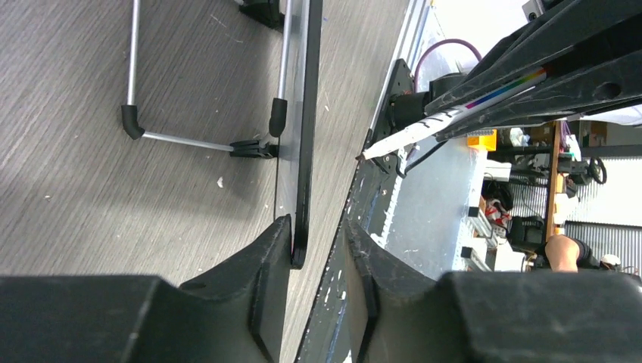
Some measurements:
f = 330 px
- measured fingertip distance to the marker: 4 inches
